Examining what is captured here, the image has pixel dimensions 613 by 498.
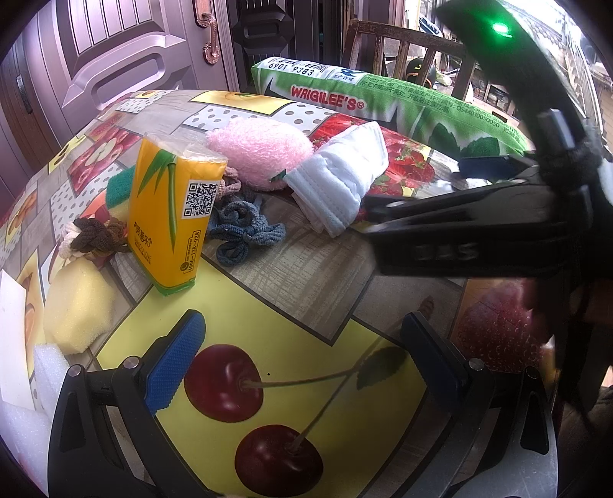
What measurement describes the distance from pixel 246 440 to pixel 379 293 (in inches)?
3.92

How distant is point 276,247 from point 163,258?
0.065 m

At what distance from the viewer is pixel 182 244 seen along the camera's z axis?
0.098 m

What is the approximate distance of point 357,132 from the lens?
0.469ft

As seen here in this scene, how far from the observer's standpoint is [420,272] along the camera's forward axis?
7.7 cm

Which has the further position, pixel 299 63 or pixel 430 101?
pixel 299 63

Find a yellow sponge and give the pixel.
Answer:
[76, 306]

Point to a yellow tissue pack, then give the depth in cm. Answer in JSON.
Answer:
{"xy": [169, 215], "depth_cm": 8.8}

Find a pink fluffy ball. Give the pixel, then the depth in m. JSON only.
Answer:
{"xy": [260, 153], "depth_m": 0.133}

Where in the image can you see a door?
[115,61]

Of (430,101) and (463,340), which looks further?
(430,101)

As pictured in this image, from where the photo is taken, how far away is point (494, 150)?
0.801 ft

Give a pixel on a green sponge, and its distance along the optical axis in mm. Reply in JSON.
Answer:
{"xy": [118, 187], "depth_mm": 133}

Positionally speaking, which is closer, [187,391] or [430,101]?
[187,391]

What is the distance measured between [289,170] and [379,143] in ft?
0.232

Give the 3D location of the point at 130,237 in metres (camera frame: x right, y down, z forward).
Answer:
(-0.099, -0.008, 0.110)

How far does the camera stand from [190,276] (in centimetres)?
11.4

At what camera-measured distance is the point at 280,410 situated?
0.088 meters

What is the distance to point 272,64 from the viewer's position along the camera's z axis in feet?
1.453

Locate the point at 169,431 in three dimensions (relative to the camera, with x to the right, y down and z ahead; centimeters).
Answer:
(-6.5, 8.8, 7.6)

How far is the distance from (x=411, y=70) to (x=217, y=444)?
194.8cm

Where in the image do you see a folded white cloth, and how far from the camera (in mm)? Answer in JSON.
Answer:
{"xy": [341, 176], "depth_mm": 127}

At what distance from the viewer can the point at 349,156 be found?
13.0 centimetres
